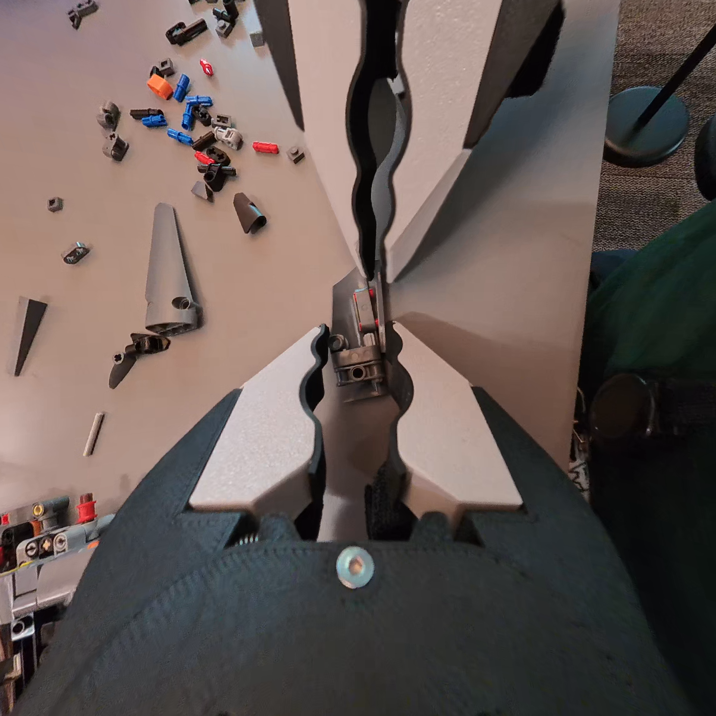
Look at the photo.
So how far away from us is the dark grey connector @ [358, 373] in this picture? Give it in meters.
Answer:
Approximately 0.142m
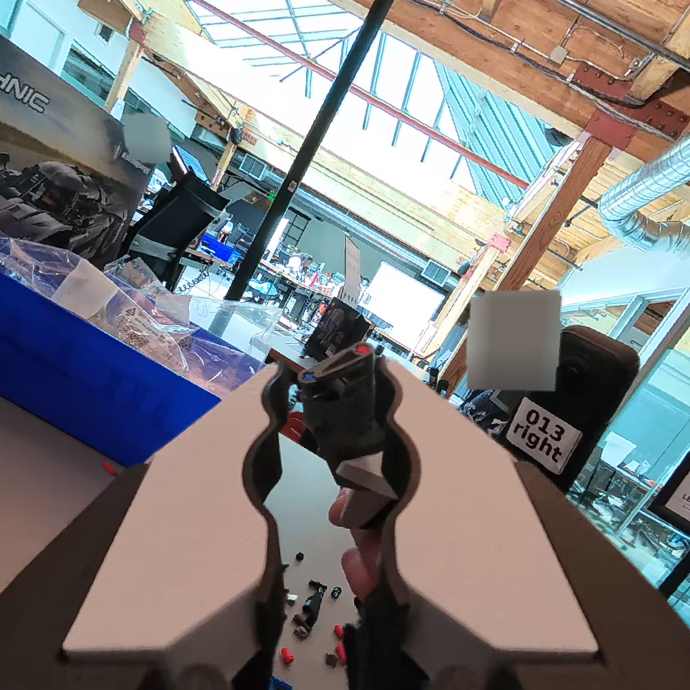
So how far away from us is the dark grey lego assembly @ [341, 415] in this picture? Give it in meters.
Answer:
Approximately 0.155m
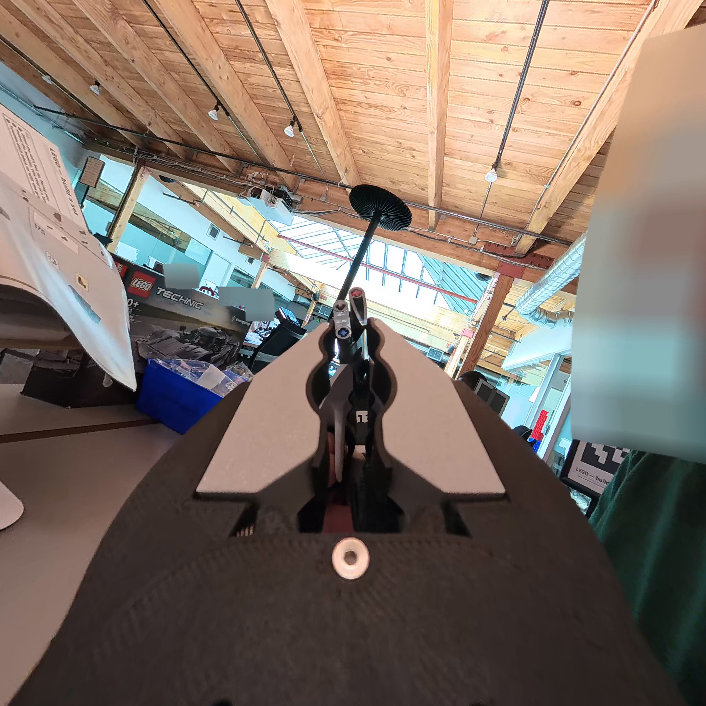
So how far away from us is the lego box @ [183, 317] in this picture? Give it in meters.
Answer:
Approximately 0.623m
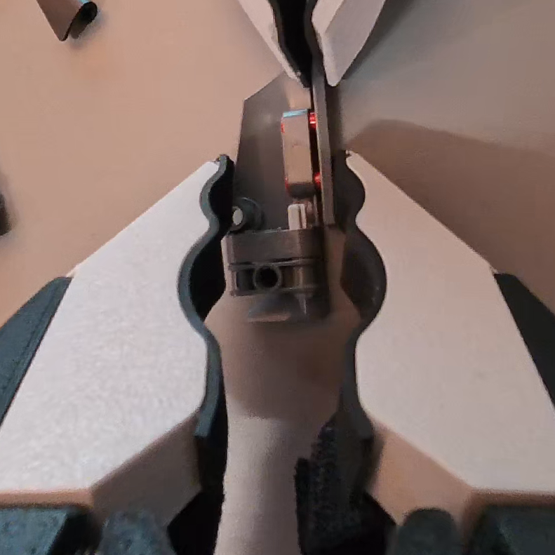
So how far away from us is the small grey assembly @ [271, 264] in this picture? Give it in meters.
Answer:
Approximately 0.140m
